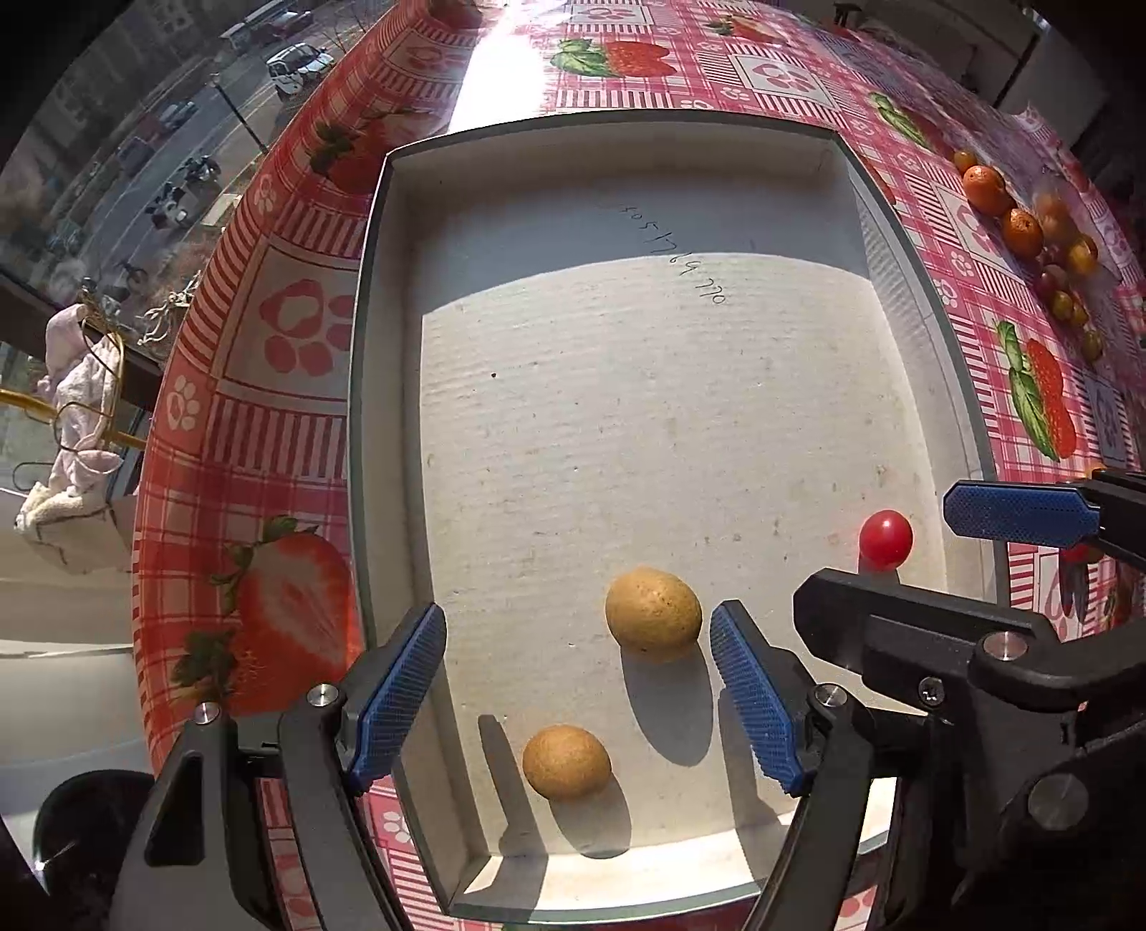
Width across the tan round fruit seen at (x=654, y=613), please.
2.7 cm

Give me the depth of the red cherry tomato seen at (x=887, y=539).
It's roughly 11.6 cm from the lens.

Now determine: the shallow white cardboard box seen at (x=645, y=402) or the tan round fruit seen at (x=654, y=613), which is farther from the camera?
The shallow white cardboard box lies farther out.

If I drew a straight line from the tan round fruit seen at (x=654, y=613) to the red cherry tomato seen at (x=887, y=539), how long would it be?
roughly 8.1 cm

